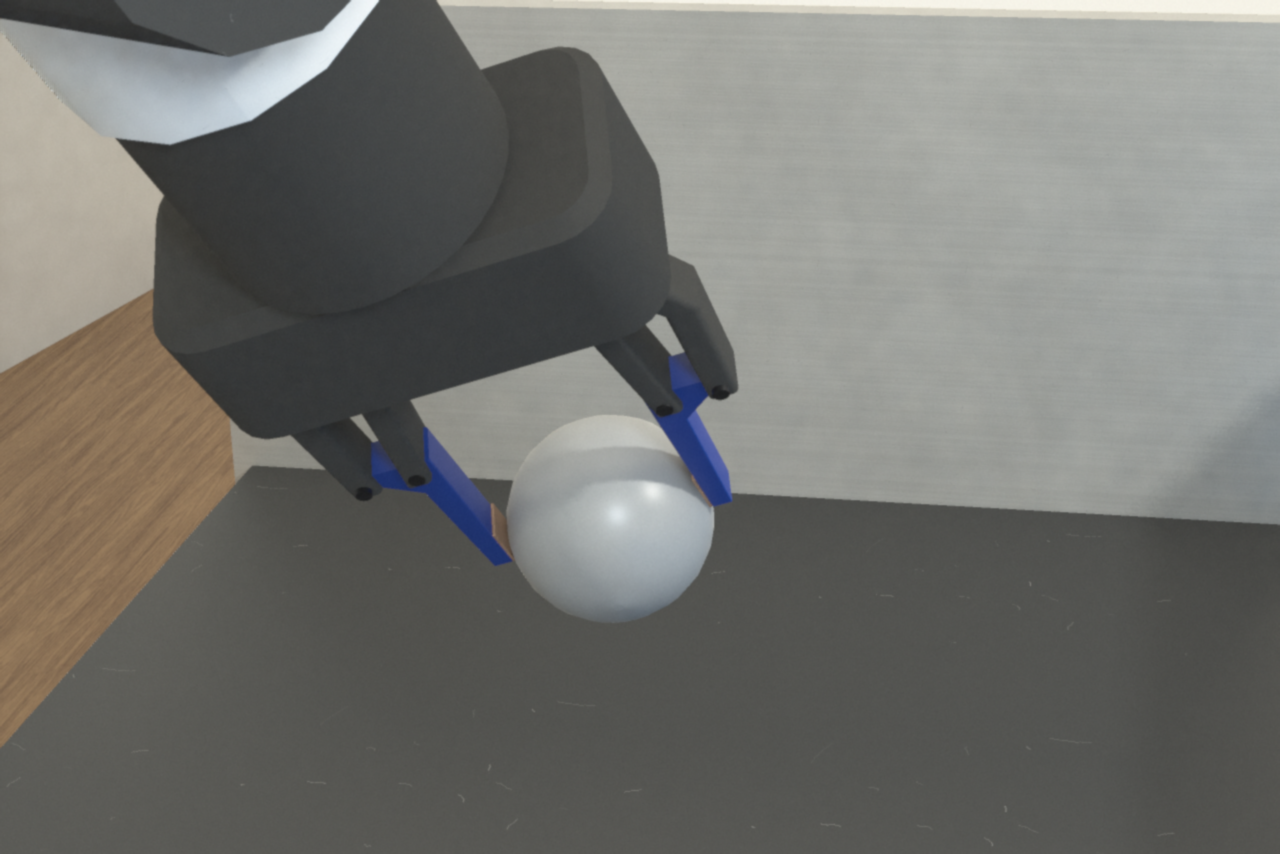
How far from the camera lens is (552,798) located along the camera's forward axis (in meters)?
1.13

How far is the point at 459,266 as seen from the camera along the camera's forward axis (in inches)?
20.88

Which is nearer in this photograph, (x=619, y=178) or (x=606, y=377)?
(x=619, y=178)

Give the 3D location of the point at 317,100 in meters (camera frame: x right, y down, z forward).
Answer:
(-0.063, -0.064, 0.479)

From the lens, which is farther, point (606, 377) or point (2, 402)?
point (2, 402)

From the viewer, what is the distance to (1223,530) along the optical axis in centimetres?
138.9

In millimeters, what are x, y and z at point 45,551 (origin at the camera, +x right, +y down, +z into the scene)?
(-843, 177, 3466)

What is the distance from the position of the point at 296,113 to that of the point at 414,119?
3.0 centimetres

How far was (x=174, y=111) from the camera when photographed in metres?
0.47

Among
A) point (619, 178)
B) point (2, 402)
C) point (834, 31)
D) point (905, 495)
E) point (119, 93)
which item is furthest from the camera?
point (2, 402)

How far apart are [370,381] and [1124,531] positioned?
0.90 metres

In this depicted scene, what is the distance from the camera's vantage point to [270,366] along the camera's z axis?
552mm

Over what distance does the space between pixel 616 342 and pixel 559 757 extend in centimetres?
59.9

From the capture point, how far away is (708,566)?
1.36 m

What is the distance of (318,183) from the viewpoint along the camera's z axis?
1.620 ft

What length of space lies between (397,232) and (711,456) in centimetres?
15.7

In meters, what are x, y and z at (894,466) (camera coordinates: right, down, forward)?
(0.149, 0.023, 1.428)

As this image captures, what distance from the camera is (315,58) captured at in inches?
18.42

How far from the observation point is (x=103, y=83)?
463mm

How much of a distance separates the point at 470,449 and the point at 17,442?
2.54 meters

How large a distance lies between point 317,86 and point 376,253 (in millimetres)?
48

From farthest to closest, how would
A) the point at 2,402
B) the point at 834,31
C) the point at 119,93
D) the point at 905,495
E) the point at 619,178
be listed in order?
the point at 2,402
the point at 905,495
the point at 834,31
the point at 619,178
the point at 119,93
